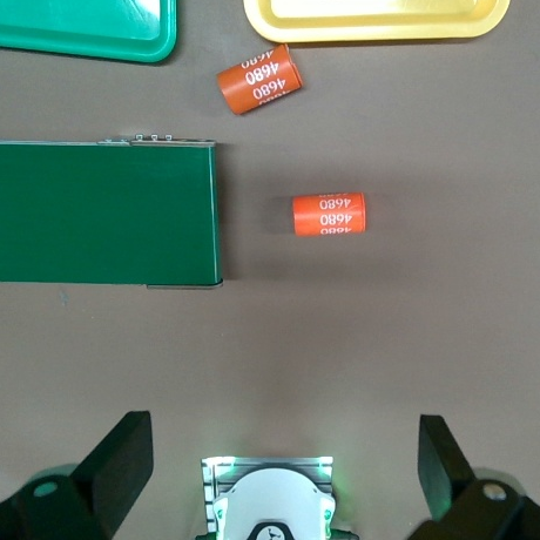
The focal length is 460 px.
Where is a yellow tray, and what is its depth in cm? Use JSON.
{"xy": [289, 8], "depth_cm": 46.6}
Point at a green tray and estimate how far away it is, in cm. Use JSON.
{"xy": [94, 17], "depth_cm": 46.2}
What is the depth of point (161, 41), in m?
0.462
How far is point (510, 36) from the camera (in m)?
0.481
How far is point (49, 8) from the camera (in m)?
0.458
